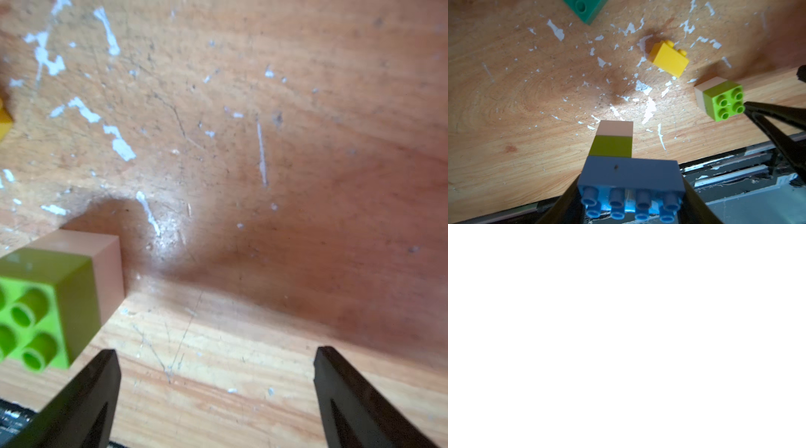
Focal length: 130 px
(1) Of the spot at pixel column 537, row 50 and the spot at pixel column 505, row 141, which is a longer way from the camera?
Solution: The spot at pixel column 505, row 141.
(2) Give the depth of the long blue studded plastic brick located at column 631, row 175 relative to the camera. Answer in centimetres.
Solution: 7.2 centimetres.
(3) I'd like the distance from the camera to the spot at pixel column 729, row 16. Answer in centimetres.
Solution: 13.7 centimetres.
(4) What is the distance between the camera and the spot at pixel column 697, row 59? Answer in centimetres.
Solution: 15.3 centimetres.
(5) Which would the camera see as farther away: the spot at pixel column 617, row 43 or the spot at pixel column 510, row 182?
Solution: The spot at pixel column 510, row 182.
(6) Estimate the real-world distance between the spot at pixel column 510, row 182 and the long blue studded plastic brick located at column 631, row 175. Answer in centimetres.
Solution: 25.8 centimetres.
(7) what depth is the spot at pixel column 556, row 61 at
Answer in centimetres.
Solution: 14.3 centimetres.
